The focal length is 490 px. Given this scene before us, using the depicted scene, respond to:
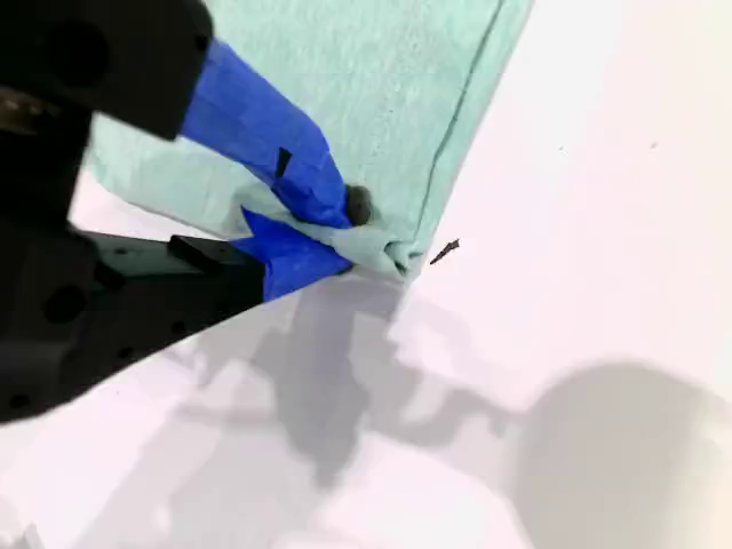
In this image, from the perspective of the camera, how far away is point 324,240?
0.11 m

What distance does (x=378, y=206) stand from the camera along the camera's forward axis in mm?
109

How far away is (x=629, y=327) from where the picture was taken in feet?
0.28

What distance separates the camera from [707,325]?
8.0cm

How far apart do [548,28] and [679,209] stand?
4.5cm

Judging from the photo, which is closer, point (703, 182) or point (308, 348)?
point (703, 182)

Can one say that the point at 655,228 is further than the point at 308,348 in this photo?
No

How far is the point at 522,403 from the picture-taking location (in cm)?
9.2

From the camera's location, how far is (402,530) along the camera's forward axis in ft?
0.33

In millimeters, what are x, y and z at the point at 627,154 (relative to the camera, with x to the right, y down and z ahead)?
(41, -21, 87)

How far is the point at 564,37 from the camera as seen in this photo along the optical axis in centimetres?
9.3

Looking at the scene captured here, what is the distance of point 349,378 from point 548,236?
0.179 ft

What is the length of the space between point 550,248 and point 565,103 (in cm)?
3.0

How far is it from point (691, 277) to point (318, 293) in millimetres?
74

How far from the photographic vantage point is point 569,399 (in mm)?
88

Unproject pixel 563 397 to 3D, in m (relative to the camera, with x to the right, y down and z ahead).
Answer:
(0.031, 0.026, 0.089)

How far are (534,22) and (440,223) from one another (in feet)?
0.15

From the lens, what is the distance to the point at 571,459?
3.46 inches

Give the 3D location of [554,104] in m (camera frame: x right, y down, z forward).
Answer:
(0.030, -0.033, 0.093)
